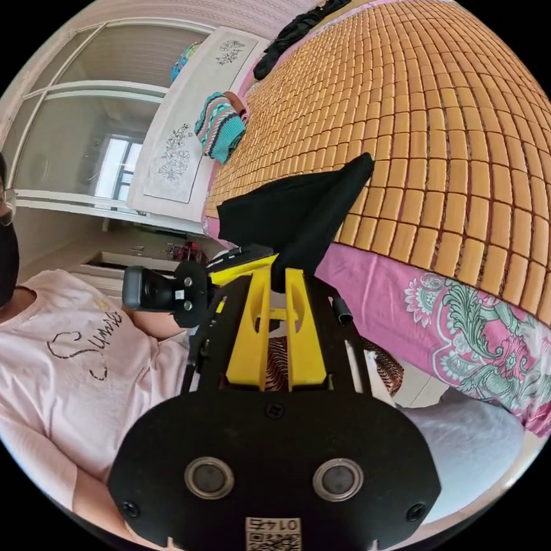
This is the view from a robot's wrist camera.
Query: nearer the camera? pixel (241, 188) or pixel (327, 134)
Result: pixel (327, 134)
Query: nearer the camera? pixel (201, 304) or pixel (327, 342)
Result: pixel (327, 342)
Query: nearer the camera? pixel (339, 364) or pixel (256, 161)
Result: pixel (339, 364)
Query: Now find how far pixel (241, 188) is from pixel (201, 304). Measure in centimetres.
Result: 45.4
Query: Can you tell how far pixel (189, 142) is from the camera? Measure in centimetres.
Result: 81.7
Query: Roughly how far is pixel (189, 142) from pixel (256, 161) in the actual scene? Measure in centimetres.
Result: 76.2
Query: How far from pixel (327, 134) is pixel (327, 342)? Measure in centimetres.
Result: 30.9
